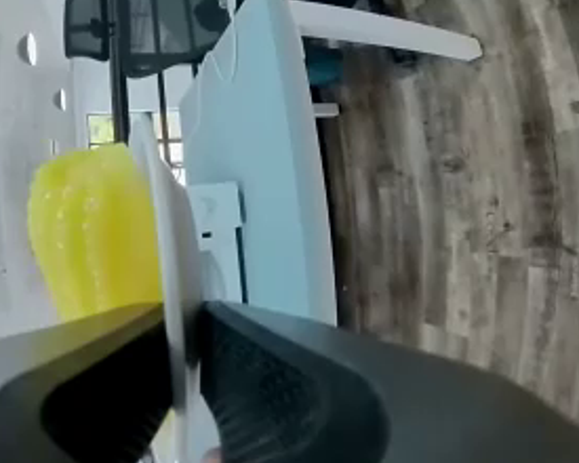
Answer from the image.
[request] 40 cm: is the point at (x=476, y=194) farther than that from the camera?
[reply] yes
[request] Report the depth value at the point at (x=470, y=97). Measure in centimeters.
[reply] about 95.3 cm
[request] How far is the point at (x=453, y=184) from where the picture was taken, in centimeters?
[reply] about 109.3 cm
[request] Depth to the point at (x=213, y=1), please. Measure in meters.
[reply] about 0.893 m
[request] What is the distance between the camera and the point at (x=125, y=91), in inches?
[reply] about 45.7 in
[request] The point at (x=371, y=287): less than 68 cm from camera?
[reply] no
